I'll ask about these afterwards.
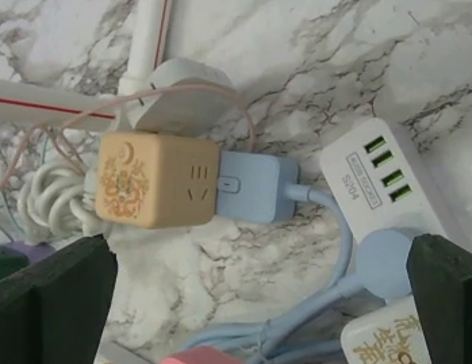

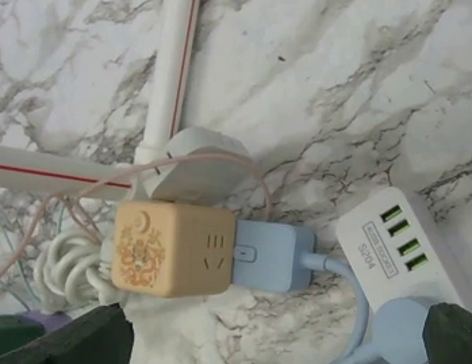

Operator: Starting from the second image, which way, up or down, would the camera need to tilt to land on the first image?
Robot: down
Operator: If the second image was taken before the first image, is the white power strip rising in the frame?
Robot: yes
